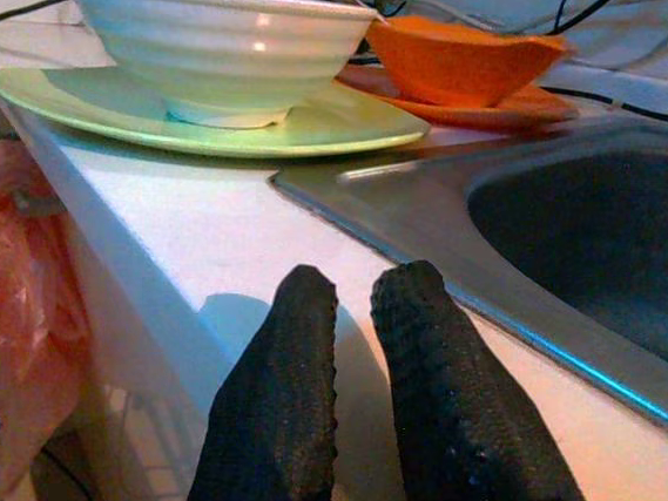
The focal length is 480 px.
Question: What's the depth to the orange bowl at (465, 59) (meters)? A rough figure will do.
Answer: 0.31 m

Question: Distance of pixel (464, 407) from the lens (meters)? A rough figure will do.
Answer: 0.06 m

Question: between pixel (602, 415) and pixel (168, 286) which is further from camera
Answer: pixel (168, 286)

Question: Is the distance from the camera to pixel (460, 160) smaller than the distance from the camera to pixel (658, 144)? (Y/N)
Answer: Y

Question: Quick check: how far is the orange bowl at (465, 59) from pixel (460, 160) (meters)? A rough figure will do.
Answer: 0.10 m

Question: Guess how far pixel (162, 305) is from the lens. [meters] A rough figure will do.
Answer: 0.14 m

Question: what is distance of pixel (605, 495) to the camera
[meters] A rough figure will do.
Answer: 0.08 m

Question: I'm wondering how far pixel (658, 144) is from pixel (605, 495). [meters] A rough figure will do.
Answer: 0.35 m

